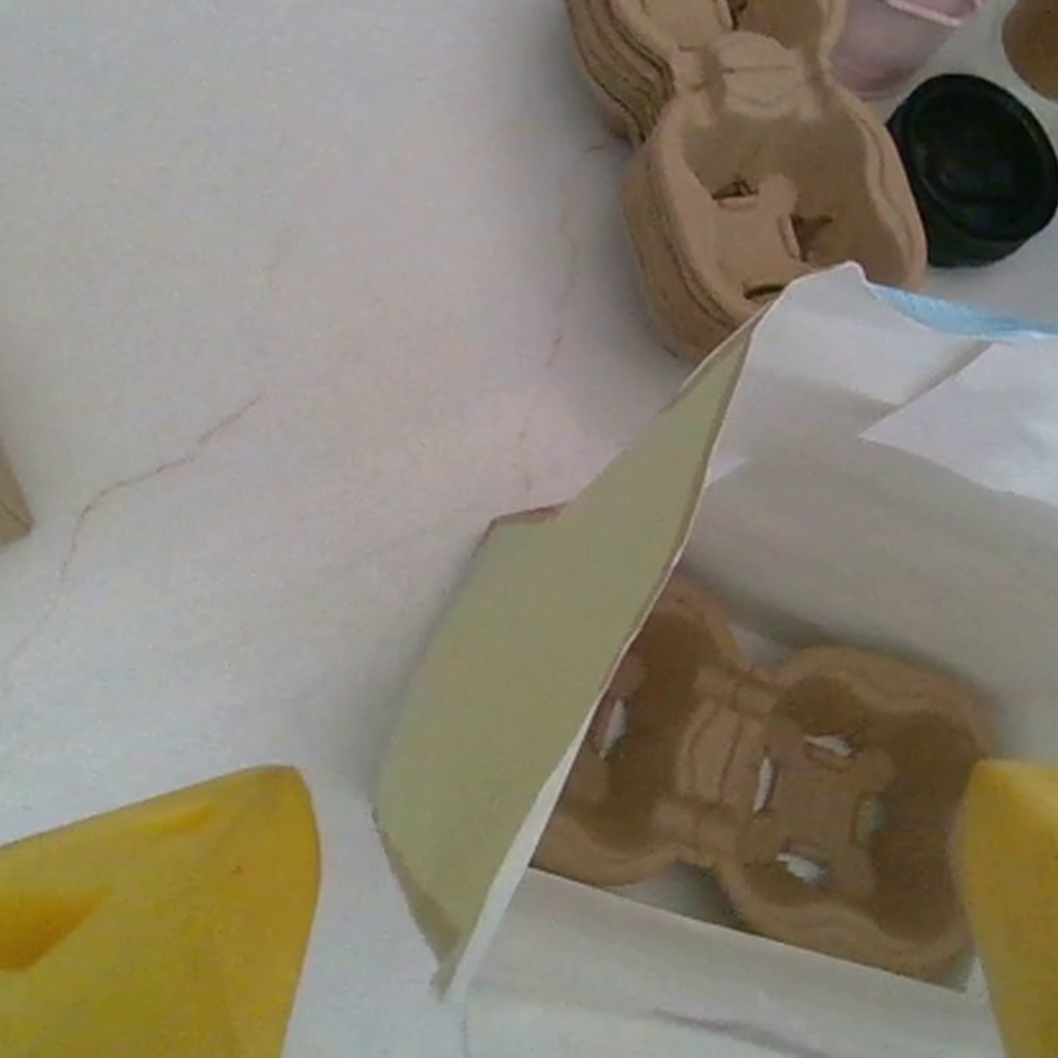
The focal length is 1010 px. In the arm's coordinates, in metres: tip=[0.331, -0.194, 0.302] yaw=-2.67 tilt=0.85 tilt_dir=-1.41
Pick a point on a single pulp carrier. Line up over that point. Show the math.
Single pulp carrier: pixel (774, 780)
Spot straight below the gripper: (372, 811)
Offset right in the picture ≈ 0.154 m
Offset up in the picture ≈ 0.010 m
Picture right, in the arm's axes = (cos(yaw), sin(yaw)) = (cos(-2.67), sin(-2.67)) = (-0.891, -0.454)
Picture up, in the arm's axes = (-sin(yaw), cos(yaw)) = (0.454, -0.891)
Move = offset right · picture right + offset up · picture up = 0.154 · (-0.891, -0.454) + 0.010 · (0.454, -0.891) = (-0.133, -0.079) m
Target = tip + move = (0.331, -0.194) + (-0.133, -0.079) = (0.198, -0.273) m
Distance to move = √((-0.133)² + (-0.079)²) = 0.155 m
Already lined up (within 0.02 m)? 0.155 ≥ 0.02, so no
